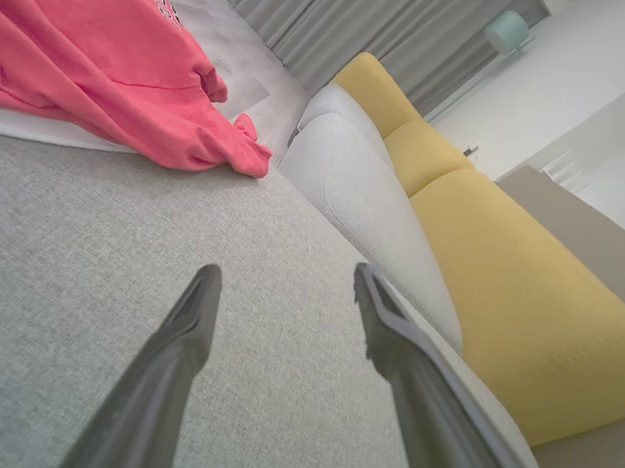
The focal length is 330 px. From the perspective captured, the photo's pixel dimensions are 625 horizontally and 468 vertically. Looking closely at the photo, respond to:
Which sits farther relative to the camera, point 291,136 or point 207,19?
point 207,19

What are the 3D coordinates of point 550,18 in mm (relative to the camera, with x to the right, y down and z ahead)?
(2174, -1973, 3160)

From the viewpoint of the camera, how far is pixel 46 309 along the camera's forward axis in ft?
0.431

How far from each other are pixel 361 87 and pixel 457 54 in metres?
1.377

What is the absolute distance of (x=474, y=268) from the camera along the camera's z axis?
1.070 metres

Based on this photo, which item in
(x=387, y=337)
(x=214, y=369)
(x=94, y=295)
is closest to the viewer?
(x=387, y=337)

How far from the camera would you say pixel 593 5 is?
2.703 m

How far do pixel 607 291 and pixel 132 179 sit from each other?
40.78 inches

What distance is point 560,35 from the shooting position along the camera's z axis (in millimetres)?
2726

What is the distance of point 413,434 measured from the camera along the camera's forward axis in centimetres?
6.5

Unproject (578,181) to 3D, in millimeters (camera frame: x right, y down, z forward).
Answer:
(1384, -272, 1808)

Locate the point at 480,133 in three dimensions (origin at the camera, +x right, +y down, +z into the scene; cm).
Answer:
(118.7, -71.2, 246.0)

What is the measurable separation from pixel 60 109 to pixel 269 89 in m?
2.354

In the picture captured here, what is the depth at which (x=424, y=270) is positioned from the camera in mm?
841

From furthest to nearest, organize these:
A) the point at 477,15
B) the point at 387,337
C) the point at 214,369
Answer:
the point at 477,15 → the point at 214,369 → the point at 387,337

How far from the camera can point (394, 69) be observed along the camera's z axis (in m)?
3.479

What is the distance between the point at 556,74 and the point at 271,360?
114.57 inches

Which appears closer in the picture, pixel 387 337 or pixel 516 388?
pixel 387 337

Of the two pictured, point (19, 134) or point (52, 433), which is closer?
point (52, 433)

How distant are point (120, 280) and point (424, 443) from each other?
0.159 m

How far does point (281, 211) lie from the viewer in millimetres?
350

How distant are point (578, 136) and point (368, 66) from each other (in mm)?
1509

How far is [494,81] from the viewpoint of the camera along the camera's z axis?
9.876 ft
